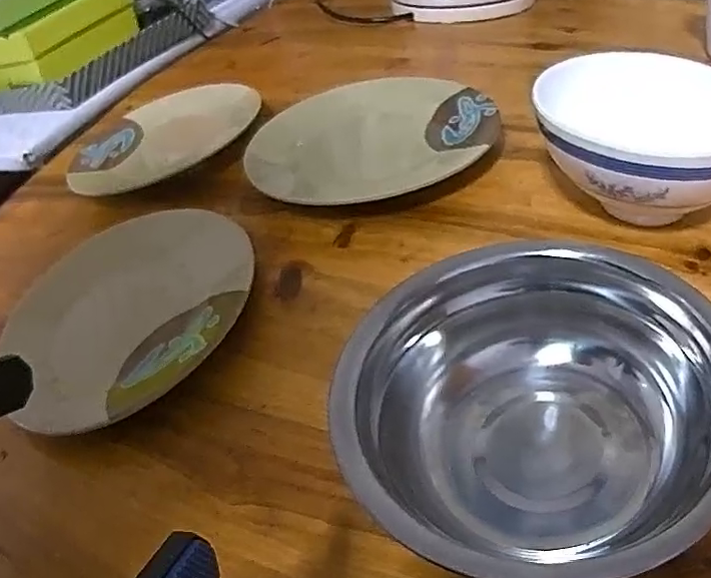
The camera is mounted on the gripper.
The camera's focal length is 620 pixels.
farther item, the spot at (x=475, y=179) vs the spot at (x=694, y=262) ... the spot at (x=475, y=179)
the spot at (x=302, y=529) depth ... 195 mm
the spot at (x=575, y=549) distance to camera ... 163 mm
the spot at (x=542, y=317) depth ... 214 mm
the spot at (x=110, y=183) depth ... 397 mm
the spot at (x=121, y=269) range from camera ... 326 mm
